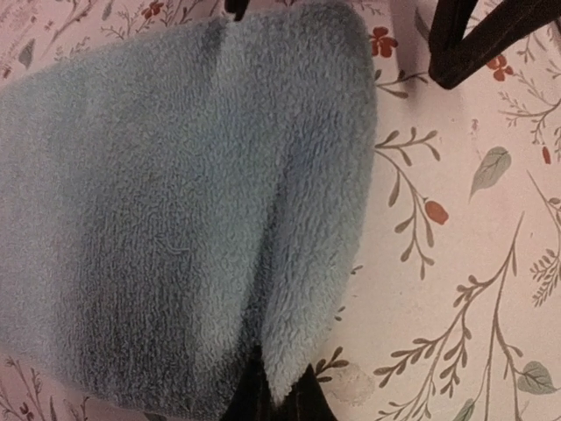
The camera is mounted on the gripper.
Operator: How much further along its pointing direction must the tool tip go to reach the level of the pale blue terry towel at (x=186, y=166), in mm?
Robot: approximately 38 millimeters
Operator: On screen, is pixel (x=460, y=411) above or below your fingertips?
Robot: below
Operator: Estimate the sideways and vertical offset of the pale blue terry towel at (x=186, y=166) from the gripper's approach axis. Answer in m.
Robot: left 0.034 meters, up 0.055 meters
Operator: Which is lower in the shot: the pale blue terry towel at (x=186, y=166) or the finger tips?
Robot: the finger tips
